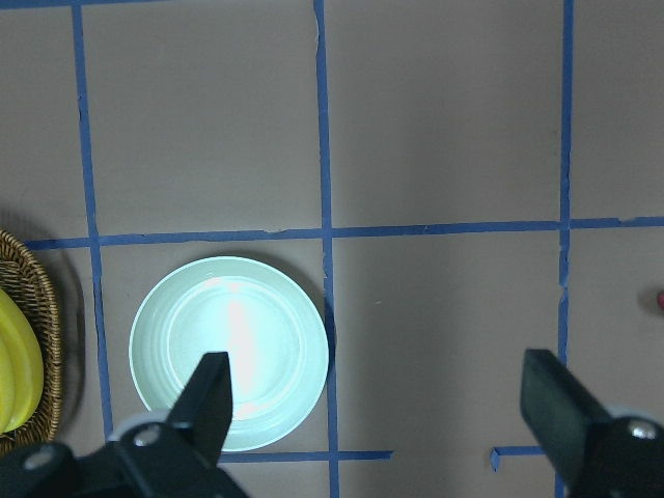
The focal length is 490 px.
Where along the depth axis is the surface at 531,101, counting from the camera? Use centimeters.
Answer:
About 46.6 cm.
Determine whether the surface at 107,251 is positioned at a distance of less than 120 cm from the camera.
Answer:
Yes.
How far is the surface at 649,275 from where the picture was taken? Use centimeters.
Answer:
About 48.8 cm.
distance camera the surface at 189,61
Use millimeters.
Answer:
About 467 mm.
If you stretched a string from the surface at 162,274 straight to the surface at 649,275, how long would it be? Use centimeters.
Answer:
About 49.3 cm.
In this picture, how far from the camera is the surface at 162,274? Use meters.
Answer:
About 0.491 m.
